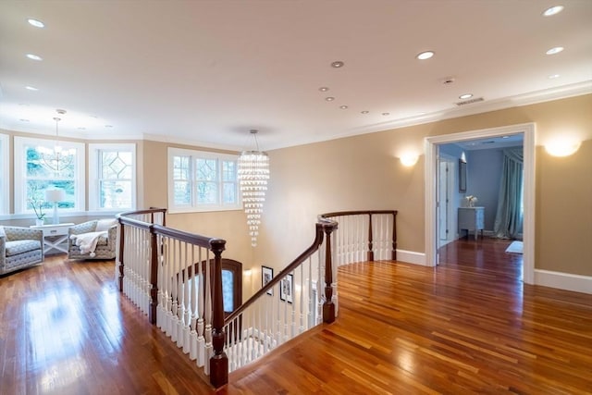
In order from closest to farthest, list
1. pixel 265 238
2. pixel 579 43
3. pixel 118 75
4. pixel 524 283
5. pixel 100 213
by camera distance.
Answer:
pixel 579 43
pixel 118 75
pixel 524 283
pixel 100 213
pixel 265 238

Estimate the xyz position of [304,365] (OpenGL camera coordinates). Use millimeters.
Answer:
(70, -1346, -2170)

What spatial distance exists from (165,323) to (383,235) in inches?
156

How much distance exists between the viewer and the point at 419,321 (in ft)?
9.37

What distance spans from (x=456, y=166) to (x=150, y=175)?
8.31m

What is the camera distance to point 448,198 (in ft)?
24.5

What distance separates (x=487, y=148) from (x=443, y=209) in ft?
9.57

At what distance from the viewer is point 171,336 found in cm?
266

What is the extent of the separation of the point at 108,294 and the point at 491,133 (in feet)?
19.9

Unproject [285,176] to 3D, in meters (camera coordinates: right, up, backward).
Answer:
(-0.30, 0.60, -7.68)

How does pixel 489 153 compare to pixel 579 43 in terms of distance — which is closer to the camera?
pixel 579 43

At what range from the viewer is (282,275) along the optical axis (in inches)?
105

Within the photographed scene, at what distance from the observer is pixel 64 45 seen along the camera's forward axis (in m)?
2.57

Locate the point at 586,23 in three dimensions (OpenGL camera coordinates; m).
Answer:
(2.39, 1.43, -2.23)

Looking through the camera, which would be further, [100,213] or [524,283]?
[100,213]

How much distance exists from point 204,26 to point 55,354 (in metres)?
3.08

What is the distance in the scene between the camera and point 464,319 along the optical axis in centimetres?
287

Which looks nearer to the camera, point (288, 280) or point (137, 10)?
point (137, 10)

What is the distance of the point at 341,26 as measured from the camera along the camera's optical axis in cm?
224

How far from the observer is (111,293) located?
149 inches

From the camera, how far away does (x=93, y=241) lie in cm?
539

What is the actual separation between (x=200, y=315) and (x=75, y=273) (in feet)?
12.9

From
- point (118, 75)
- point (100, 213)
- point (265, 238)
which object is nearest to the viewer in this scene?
point (118, 75)
